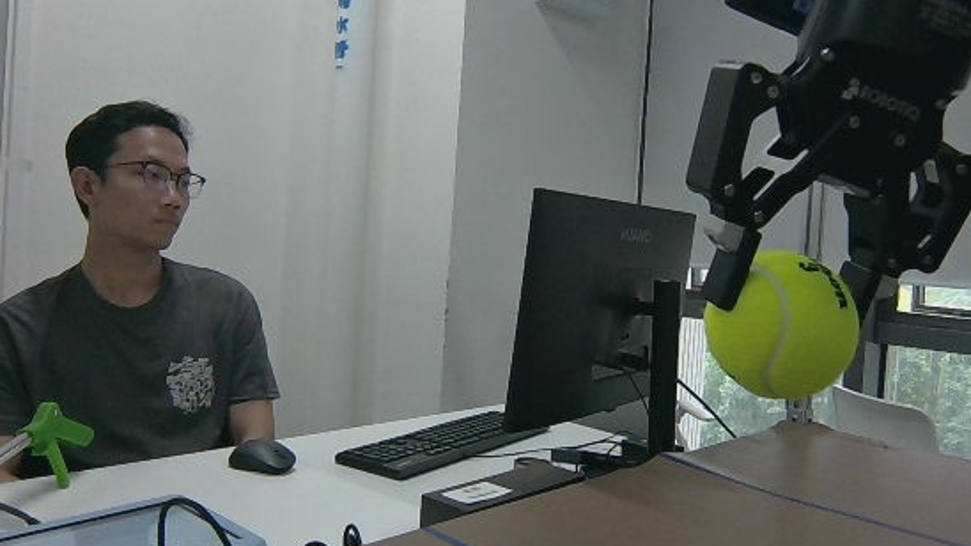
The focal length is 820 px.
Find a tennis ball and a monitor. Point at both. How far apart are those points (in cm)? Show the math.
Tennis ball: at (785, 341), depth ≈ 35.6 cm
Monitor: at (605, 261), depth ≈ 119.1 cm
Difference across the image ≈ 3.6 cm
Depth difference = 119.1 - 35.6 = 83.5 cm
Distance = √(difference across the image² + depth difference²) = √(3.6² + 83.5²) = 83.6 cm
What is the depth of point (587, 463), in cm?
123.9
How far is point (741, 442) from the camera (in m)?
1.21
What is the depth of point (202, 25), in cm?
234.7
